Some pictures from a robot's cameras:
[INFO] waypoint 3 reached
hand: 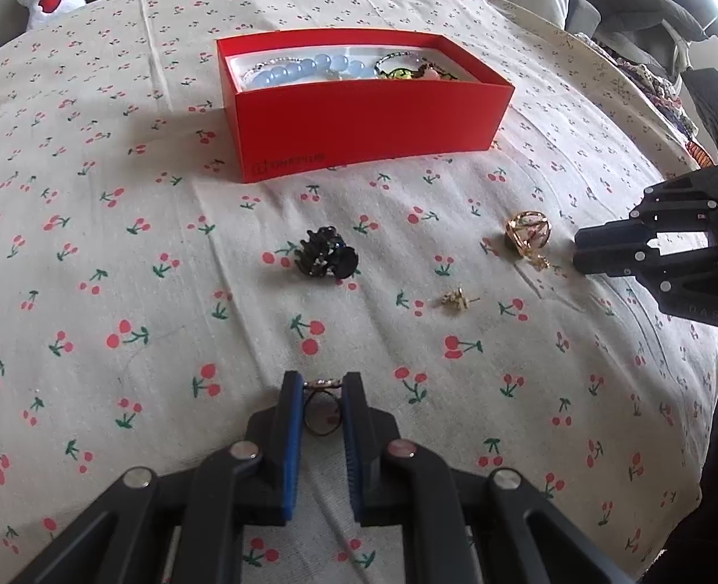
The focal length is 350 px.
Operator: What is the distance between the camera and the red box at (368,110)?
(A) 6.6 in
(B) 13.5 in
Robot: A
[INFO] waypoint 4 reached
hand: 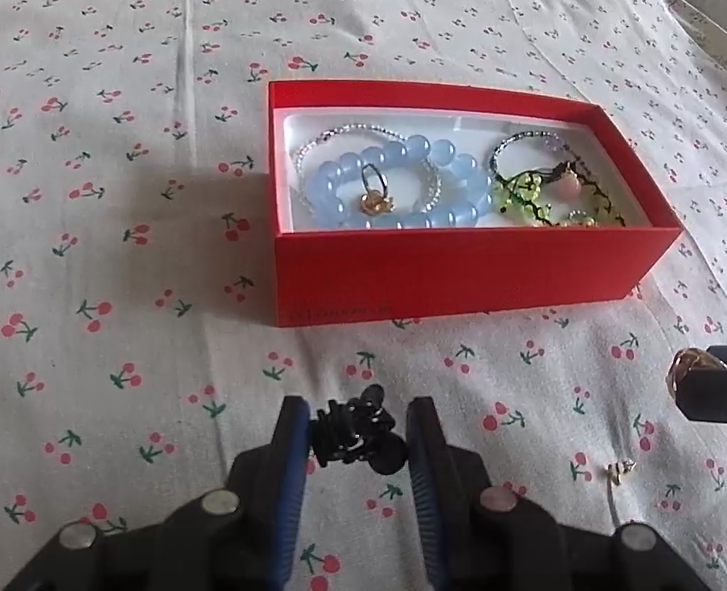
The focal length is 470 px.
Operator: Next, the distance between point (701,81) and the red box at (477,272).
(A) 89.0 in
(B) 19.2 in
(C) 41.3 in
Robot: B
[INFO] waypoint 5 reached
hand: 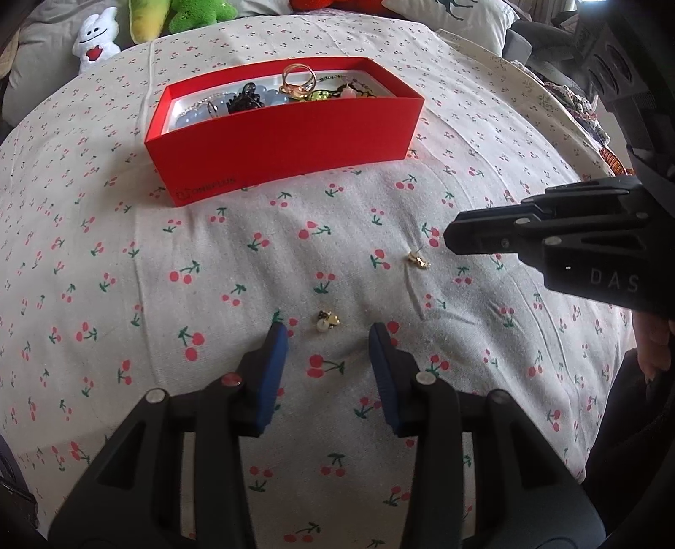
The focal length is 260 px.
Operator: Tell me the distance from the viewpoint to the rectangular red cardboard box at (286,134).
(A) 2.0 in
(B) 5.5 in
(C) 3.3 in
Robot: B
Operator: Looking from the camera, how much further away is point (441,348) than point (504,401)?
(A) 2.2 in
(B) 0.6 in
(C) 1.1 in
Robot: A
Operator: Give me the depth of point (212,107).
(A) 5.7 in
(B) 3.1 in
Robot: A
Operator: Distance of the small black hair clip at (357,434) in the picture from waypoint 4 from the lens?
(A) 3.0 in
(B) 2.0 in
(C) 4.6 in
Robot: C
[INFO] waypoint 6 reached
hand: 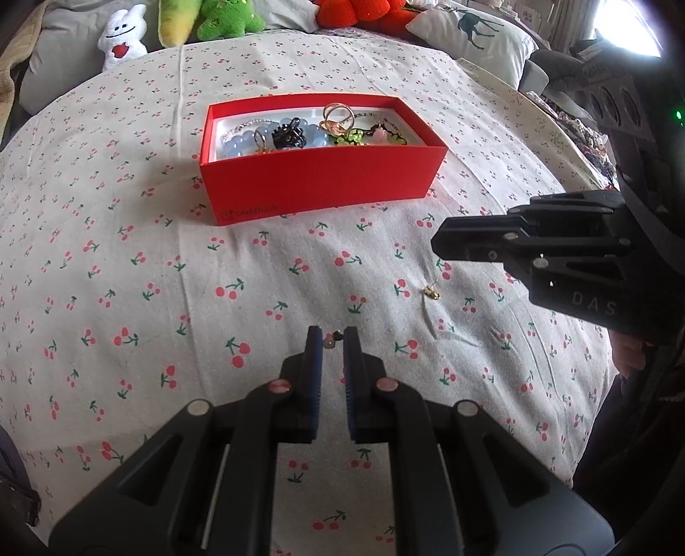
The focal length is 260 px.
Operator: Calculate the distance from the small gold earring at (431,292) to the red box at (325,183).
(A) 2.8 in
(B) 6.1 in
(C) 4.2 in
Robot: C
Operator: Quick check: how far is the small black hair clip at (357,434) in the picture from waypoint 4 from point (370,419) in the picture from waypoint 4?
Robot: 0.2 in
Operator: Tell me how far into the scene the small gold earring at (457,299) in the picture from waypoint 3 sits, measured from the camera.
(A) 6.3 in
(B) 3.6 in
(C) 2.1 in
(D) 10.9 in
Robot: A
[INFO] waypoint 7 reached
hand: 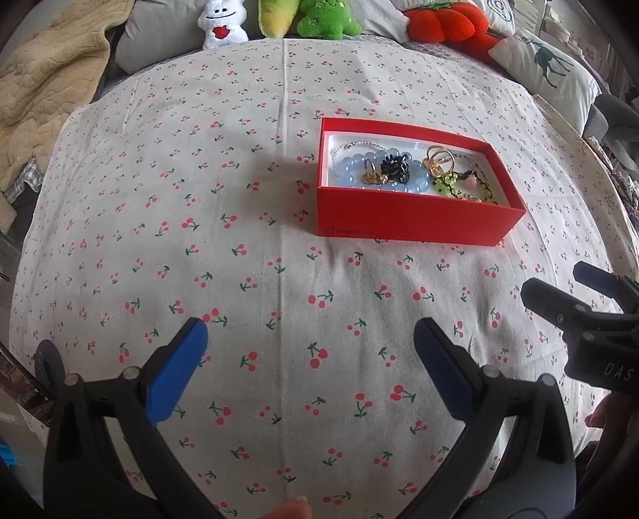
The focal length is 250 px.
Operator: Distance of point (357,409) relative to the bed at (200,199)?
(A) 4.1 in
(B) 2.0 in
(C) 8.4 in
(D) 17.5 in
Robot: C
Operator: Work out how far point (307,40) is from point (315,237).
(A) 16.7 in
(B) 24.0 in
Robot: A
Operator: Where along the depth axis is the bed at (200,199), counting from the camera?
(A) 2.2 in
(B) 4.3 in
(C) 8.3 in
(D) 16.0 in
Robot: C
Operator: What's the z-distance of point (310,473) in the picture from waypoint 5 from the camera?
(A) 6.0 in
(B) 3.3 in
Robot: B
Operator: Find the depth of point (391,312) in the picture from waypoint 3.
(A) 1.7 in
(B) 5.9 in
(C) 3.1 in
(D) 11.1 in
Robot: B
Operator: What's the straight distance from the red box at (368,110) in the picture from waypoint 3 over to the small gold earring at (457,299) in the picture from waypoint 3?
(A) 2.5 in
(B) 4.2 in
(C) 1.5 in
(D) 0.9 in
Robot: B
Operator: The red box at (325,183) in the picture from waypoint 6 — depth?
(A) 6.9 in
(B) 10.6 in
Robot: A
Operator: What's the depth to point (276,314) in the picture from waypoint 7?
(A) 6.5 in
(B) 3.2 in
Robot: A
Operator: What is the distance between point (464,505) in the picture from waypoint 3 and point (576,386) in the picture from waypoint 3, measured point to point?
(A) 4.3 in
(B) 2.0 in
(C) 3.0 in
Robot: A
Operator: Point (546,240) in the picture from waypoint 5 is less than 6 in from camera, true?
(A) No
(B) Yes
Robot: B
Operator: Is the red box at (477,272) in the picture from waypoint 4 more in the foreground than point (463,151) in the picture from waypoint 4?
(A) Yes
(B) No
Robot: A
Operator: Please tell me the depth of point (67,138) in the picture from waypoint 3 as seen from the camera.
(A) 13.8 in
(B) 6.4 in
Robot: B
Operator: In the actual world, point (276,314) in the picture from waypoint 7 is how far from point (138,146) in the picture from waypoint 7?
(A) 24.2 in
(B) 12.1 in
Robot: B
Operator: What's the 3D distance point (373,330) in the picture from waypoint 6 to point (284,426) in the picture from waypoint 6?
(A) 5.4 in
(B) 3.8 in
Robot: B
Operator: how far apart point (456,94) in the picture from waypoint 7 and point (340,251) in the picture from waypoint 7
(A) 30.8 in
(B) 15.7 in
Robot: B
